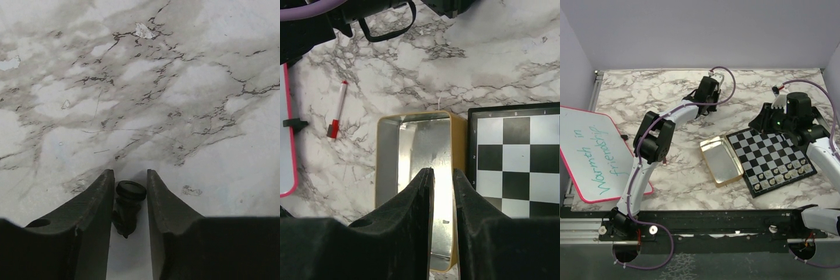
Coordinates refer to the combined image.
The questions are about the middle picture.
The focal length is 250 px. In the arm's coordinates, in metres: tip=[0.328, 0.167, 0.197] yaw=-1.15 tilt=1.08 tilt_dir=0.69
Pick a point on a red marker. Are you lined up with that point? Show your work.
Red marker: at (337, 108)
Spot straight below the gripper: (511, 175)
Gap right in the image ≈ -0.312 m
Gap up in the image ≈ 0.122 m
Image right, in the arm's axes = (cos(yaw), sin(yaw)) = (cos(-1.15), sin(-1.15)) = (0.408, -0.913)
Image up, in the arm's axes = (-sin(yaw), cos(yaw)) = (0.913, 0.408)
Move = gap right × image right + gap up × image up = -0.312 × (0.408, -0.913) + 0.122 × (0.913, 0.408) = (-0.016, 0.335) m
Goal = tip + move = (0.328, 0.167) + (-0.016, 0.335) = (0.312, 0.502) m
Length of the move = √((-0.016)² + 0.335²) = 0.335 m
Lined up (within 0.02 m)? 0.335 ≥ 0.02, so no
